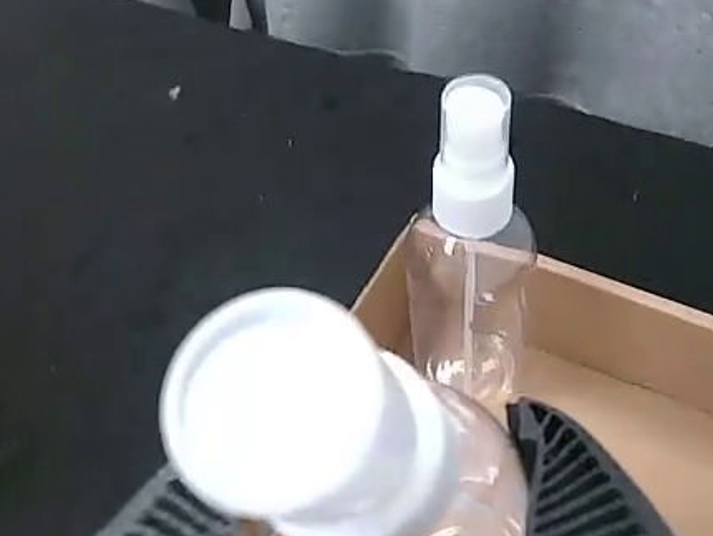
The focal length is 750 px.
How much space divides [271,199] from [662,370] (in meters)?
0.191

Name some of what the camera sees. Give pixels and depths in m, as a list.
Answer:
- standing bottle (470, 276): 0.229 m
- held bottle (304, 417): 0.074 m

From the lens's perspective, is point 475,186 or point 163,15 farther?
point 163,15

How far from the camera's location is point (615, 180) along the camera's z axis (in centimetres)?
34.1

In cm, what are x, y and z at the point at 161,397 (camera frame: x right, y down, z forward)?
(-7.9, 5.3, 31.0)

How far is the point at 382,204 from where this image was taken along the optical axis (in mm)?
350

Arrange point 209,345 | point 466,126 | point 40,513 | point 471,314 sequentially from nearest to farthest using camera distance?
point 209,345
point 466,126
point 471,314
point 40,513

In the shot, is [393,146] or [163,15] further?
[163,15]

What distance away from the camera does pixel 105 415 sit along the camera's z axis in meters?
0.309

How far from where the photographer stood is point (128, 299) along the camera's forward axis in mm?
340

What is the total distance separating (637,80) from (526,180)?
0.721ft

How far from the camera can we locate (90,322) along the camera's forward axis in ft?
1.101

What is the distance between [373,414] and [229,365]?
16 mm

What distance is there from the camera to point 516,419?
0.404 ft

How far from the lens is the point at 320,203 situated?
1.167 ft

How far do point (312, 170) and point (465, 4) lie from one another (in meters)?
0.215

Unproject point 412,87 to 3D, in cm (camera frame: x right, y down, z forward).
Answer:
(2.9, -9.3, 39.0)

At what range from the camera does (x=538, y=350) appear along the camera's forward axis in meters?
0.303
